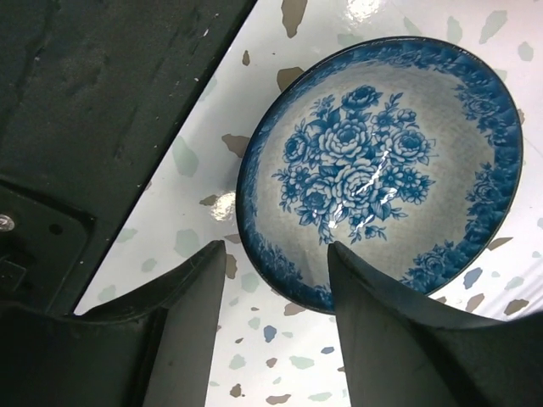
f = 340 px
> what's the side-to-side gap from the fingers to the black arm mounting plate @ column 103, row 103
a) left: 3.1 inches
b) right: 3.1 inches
a) left: 3.1 inches
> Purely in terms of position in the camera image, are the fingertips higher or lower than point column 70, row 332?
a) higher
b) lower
a) higher
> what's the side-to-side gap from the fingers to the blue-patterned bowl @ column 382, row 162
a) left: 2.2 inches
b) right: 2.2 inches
b) right: 2.2 inches
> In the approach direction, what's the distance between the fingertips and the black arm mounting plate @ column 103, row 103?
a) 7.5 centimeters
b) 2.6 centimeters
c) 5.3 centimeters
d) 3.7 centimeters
c) 5.3 centimeters
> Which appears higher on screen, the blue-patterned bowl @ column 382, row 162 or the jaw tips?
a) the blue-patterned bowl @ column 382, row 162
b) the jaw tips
a) the blue-patterned bowl @ column 382, row 162
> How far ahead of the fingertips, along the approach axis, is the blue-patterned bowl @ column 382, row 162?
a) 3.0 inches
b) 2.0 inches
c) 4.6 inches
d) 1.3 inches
b) 2.0 inches
